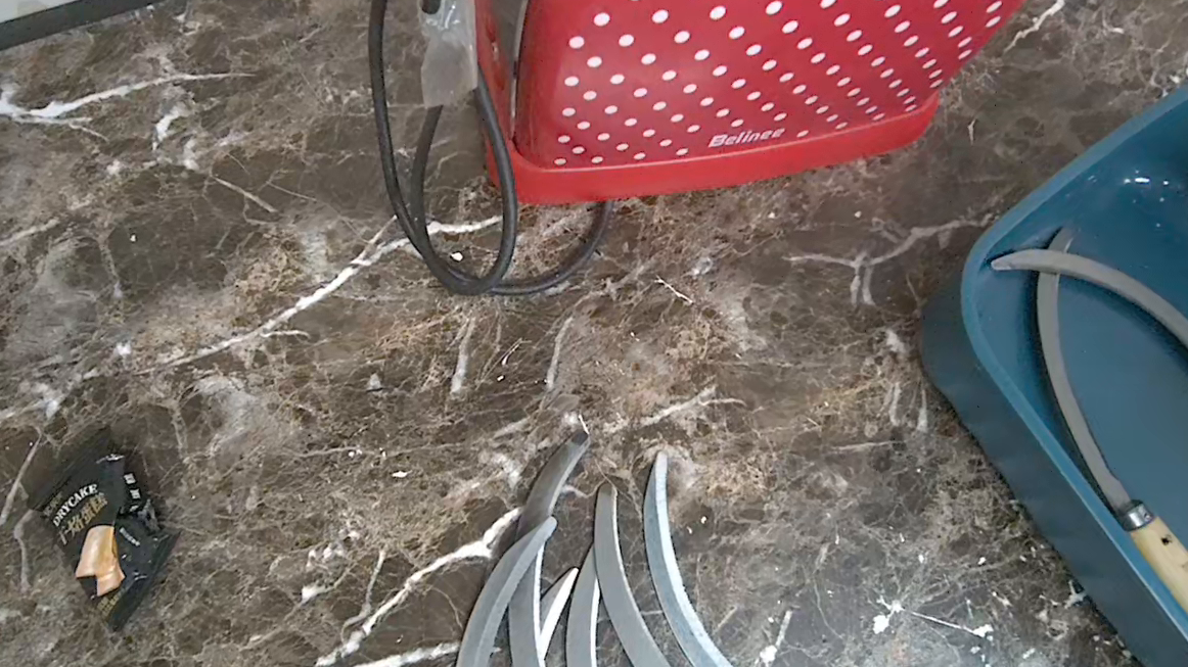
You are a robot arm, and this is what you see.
Prompt: Suppose two grippers wait at opposite side edges of the image. Which one, left or right, has the longer reach to the small black snack packet near (98, 509)?
Response: Right.

Prompt: If the left and right halves of the photo were swapped, would the small black snack packet near (98, 509) end up in the right half?
Response: Yes.

